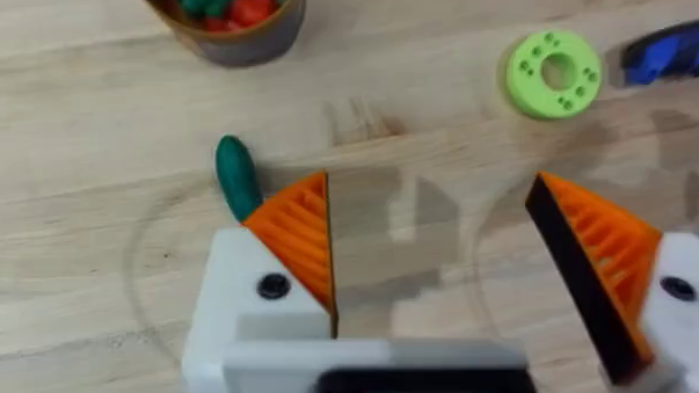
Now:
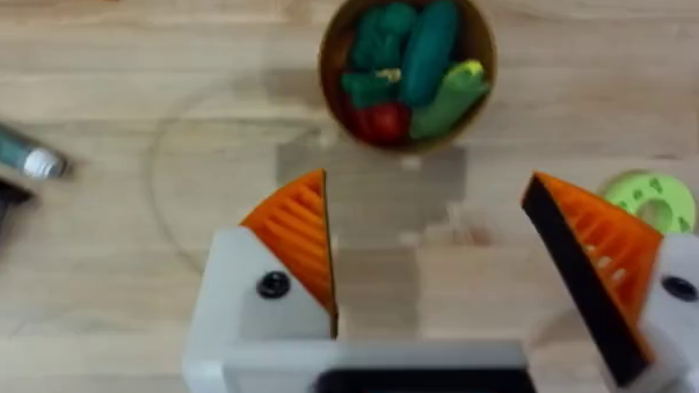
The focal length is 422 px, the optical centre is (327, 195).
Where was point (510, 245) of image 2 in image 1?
[426, 126]
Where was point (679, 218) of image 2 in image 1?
[585, 69]
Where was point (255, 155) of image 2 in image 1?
[150, 82]
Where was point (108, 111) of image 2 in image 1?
out of view
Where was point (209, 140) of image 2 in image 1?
[99, 75]
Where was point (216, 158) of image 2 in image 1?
[108, 91]
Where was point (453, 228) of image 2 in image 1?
[366, 121]
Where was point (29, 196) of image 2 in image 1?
out of view
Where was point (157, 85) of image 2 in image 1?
[38, 30]
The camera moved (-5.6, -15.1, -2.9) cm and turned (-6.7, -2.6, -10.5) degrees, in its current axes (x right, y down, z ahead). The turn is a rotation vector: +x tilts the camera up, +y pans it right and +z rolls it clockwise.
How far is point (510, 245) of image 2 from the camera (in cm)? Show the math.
Same point in image 1: (426, 126)
Lens distortion: small
With the camera's turn undone = (426, 126) rotated by (6.7, 2.6, 10.5) degrees = (465, 95)
Parallax in y = 95 - 245 = -150 px
Pixels from centre = 95 - 195 = -100 px
Depth = (focal length * move down - pixels from centre * move ahead) / parallax = (422 * (-15.1) - (-100) * (-2.9)) / (-150) = (-6372.2 - 290) / (-150) = -6662.2 / (-150) = 44.4 cm
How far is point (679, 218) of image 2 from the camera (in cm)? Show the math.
Same point in image 1: (585, 69)
Lens distortion: small
With the camera's turn undone = (585, 69) rotated by (6.7, 2.6, 10.5) degrees = (647, 64)
Parallax in y = 64 - 218 = -154 px
Pixels from centre = 64 - 195 = -131 px
Depth = (focal length * move down - pixels from centre * move ahead) / parallax = (422 * (-15.1) - (-131) * (-2.9)) / (-154) = (-6372.2 - 379.9) / (-154) = -6752.1 / (-154) = 43.8 cm
